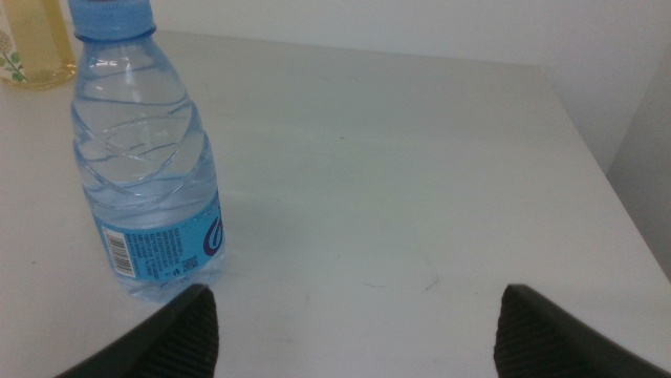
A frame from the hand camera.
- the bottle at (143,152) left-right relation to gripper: left
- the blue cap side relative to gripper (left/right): left
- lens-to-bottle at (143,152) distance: 8.5 inches
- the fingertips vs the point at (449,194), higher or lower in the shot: lower
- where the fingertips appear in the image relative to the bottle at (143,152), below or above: below
